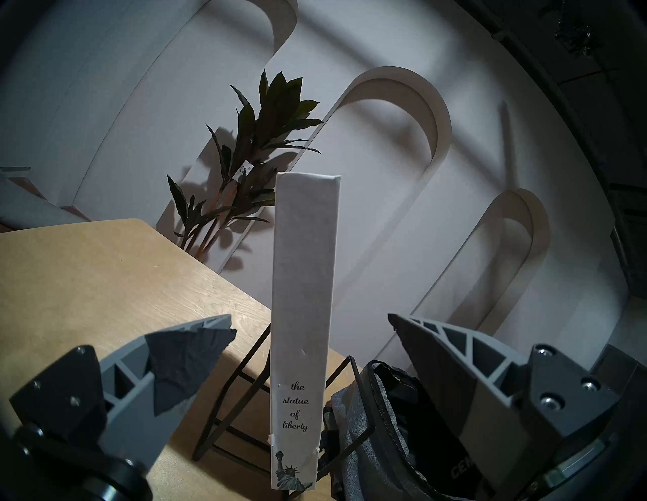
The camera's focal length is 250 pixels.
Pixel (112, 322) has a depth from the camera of 0.28 m.
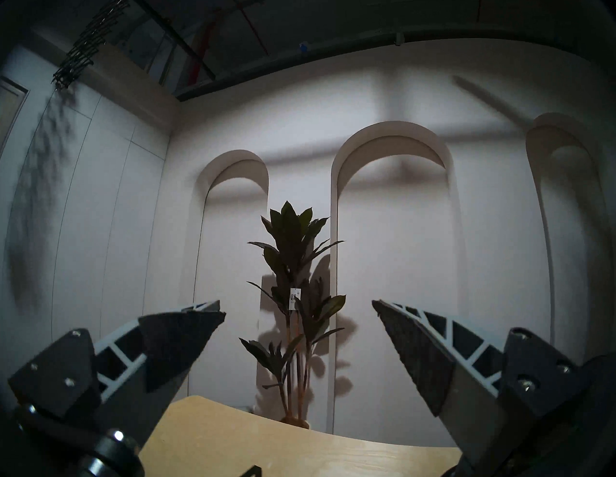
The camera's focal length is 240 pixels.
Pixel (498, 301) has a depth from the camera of 1.17 m.
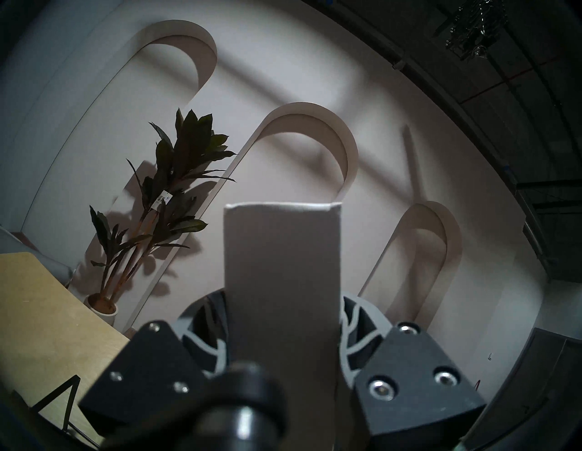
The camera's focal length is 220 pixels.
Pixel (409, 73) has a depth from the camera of 1.77 m.
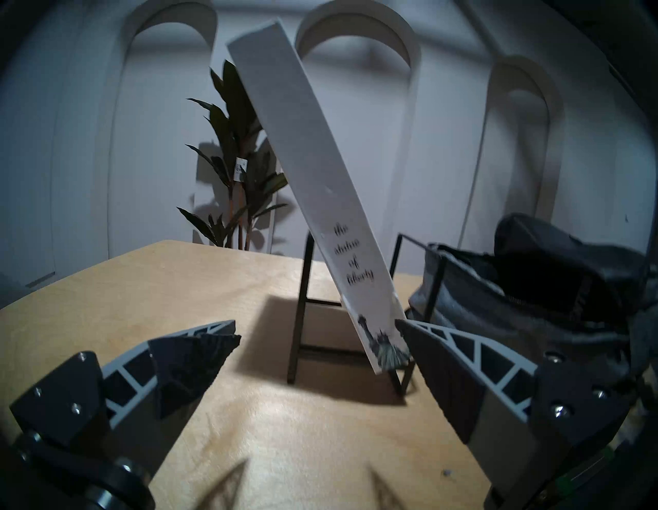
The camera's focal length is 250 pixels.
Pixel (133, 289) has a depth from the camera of 0.34 m.
